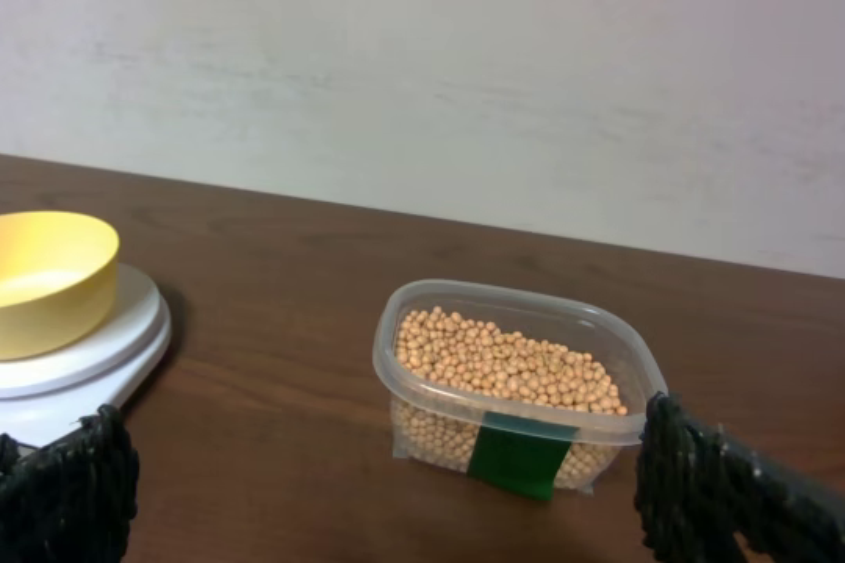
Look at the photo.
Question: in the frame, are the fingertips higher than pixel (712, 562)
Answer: yes

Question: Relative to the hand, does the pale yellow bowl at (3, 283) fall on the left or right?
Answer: left

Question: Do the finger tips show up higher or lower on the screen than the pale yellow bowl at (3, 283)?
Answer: lower

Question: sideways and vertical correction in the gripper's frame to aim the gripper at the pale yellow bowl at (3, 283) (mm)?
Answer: left: 252mm / down: 72mm

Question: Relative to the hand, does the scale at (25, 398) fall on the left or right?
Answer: left

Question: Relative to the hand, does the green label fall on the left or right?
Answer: right

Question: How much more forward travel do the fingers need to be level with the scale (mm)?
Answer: 157mm

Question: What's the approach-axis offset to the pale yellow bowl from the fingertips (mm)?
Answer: 232mm

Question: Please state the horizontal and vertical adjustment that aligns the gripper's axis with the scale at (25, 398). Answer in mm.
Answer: left: 199mm / down: 108mm

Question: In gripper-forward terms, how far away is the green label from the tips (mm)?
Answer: 135mm

